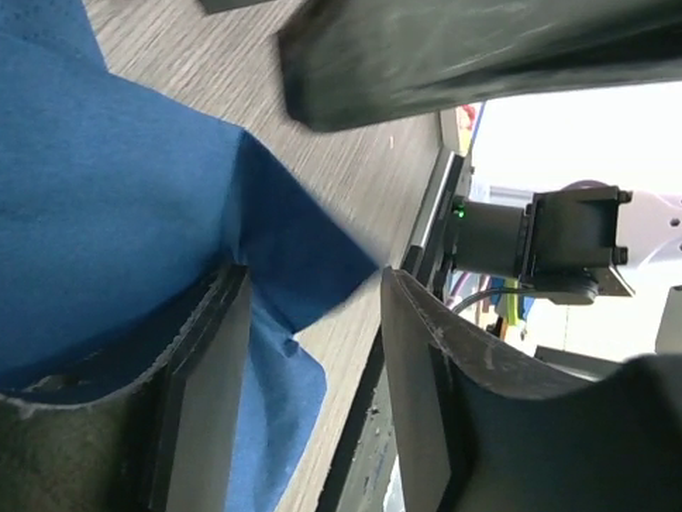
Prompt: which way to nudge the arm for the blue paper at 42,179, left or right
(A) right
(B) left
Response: B

